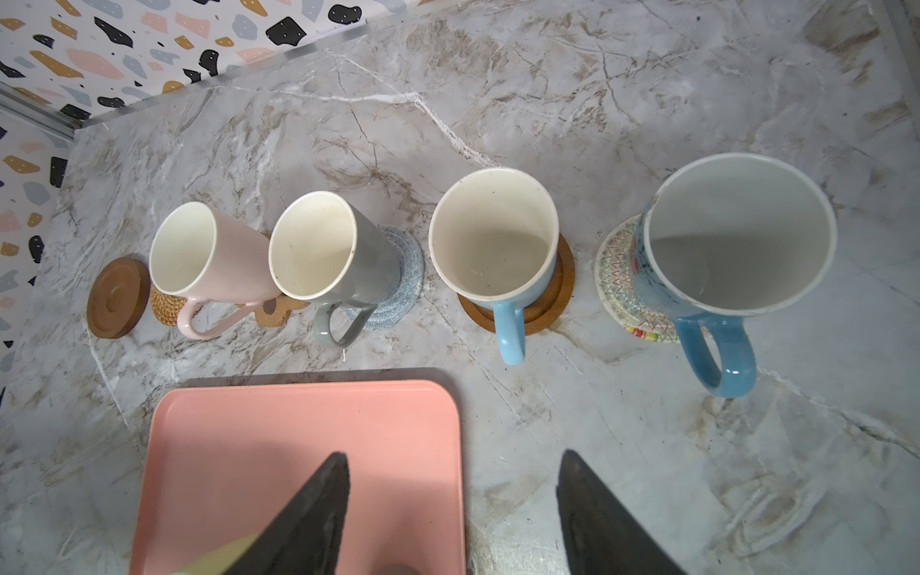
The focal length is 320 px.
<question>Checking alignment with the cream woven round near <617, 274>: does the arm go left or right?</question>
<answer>It's right for the cream woven round near <617, 274>.</answer>
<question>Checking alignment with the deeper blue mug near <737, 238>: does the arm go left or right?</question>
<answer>It's right for the deeper blue mug near <737, 238>.</answer>
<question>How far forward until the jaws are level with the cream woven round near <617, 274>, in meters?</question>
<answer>0.185 m forward.</answer>
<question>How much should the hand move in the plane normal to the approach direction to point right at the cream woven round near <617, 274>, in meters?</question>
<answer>To center the cream woven round near <617, 274> on the tool axis, the gripper moves 0.143 m right and 0.028 m down.</answer>
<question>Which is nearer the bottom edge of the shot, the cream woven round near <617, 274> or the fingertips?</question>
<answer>The fingertips are closer to the bottom edge than the cream woven round near <617, 274>.</answer>
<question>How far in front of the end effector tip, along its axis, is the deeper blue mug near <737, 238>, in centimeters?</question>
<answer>The deeper blue mug near <737, 238> is 13.8 cm ahead.</answer>
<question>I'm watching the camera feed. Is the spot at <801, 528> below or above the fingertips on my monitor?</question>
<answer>The spot at <801, 528> appears below the fingertips in the picture.</answer>
